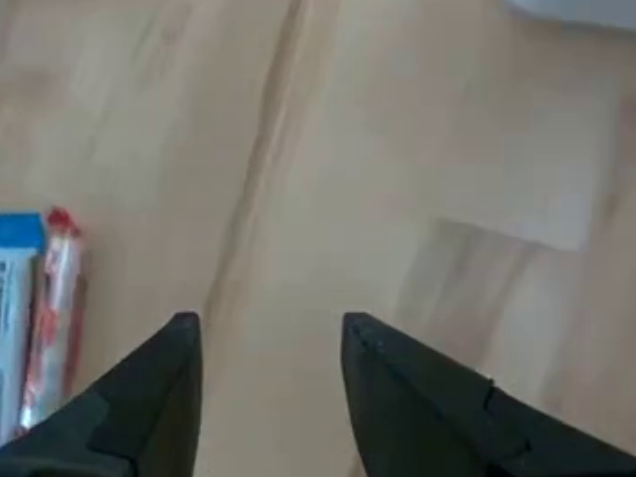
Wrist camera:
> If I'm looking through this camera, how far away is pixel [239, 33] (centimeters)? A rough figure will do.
Depth: 20 centimeters.
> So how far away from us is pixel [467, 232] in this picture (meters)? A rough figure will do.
The camera is 0.18 meters from pixel [467, 232].
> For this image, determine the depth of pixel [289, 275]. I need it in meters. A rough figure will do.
Approximately 0.18 meters.
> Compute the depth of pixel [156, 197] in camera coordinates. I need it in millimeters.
I'd say 191 millimeters.
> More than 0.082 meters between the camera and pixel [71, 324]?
Yes
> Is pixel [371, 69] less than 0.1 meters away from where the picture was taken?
No
